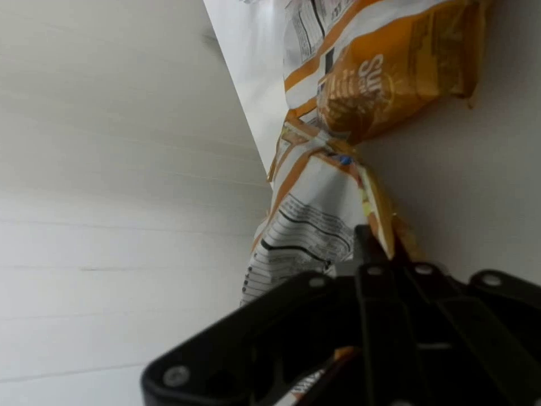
(1) Distance of the surface at (387, 85) from the lens in millimetres?
Solution: 178 mm
(2) Depth to the surface at (465, 51), please. Use millimetres.
Solution: 161 mm
(3) How much more distant from the viewpoint is the surface at (459, 144) than the surface at (524, 296) in millimetres?
Solution: 71 mm
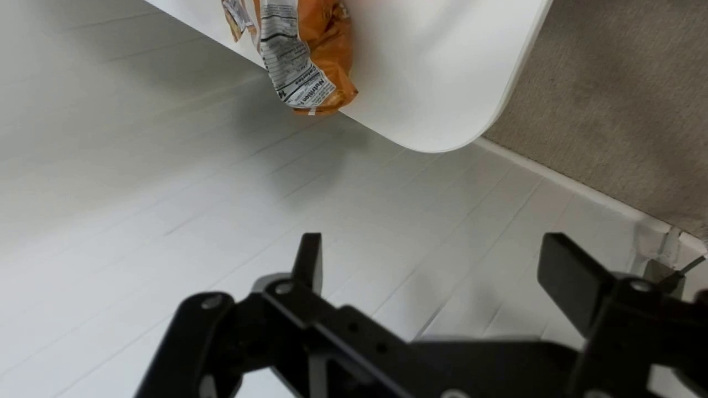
(4) Distance of the surface at (316, 150) from the lens in millimetres?
Solution: 1092 mm
(5) Depth to the surface at (268, 37), please. Use millimetres.
Solution: 331 mm
(6) How much more distant from the viewpoint is the surface at (43, 352) than the surface at (278, 59) in millimetres?
Solution: 282 mm
